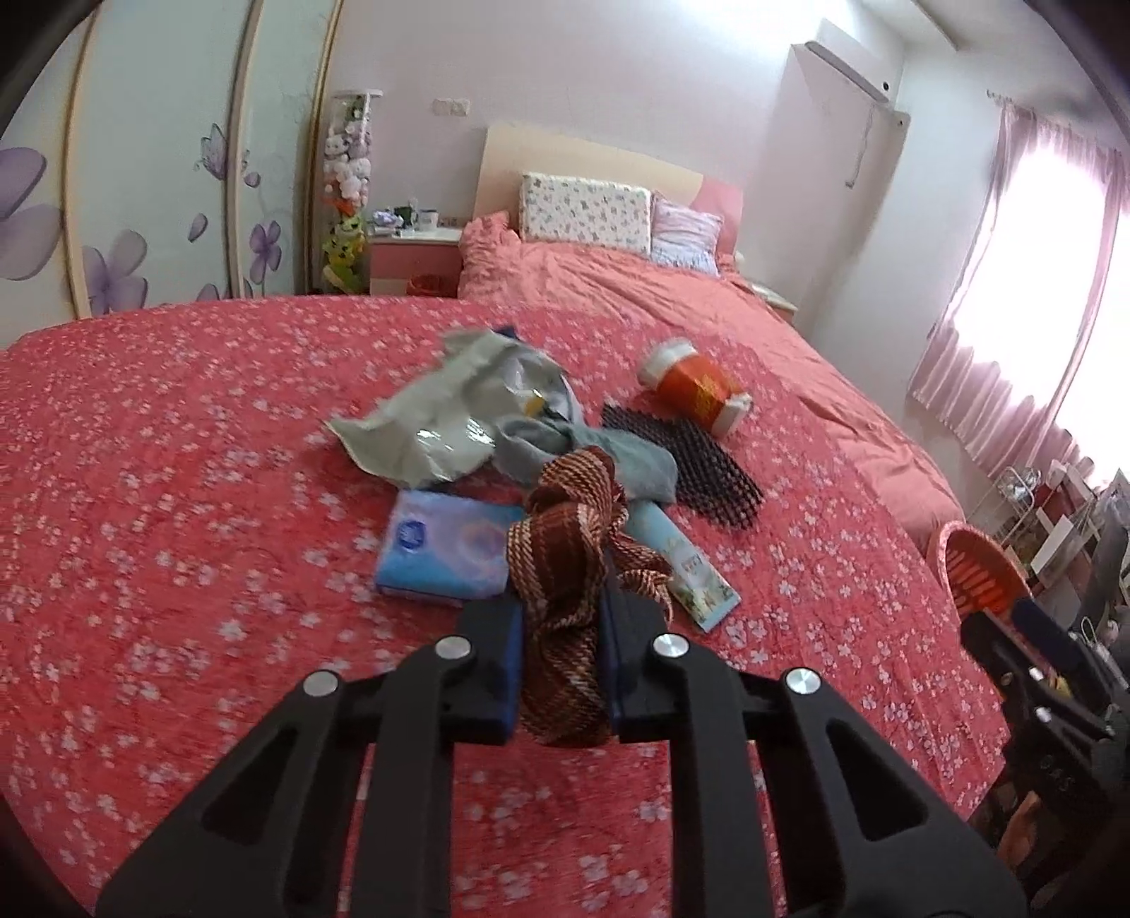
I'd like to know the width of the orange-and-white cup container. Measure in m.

The estimated width of the orange-and-white cup container is 0.087m.

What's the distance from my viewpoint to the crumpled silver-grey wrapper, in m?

In camera coordinates, the crumpled silver-grey wrapper has a depth of 0.222m.

